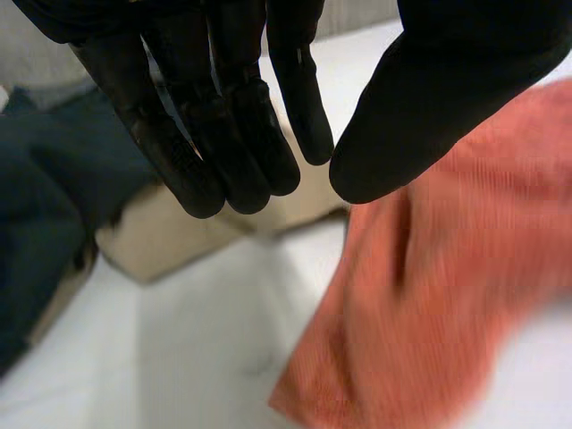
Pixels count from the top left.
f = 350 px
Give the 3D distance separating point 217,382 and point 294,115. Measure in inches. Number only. 5.6
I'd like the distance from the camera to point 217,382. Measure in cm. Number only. 18.4
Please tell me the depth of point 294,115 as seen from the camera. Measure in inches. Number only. 5.6
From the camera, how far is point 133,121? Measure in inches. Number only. 4.4
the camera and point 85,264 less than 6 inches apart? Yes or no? no
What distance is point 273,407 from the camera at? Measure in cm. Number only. 17.3
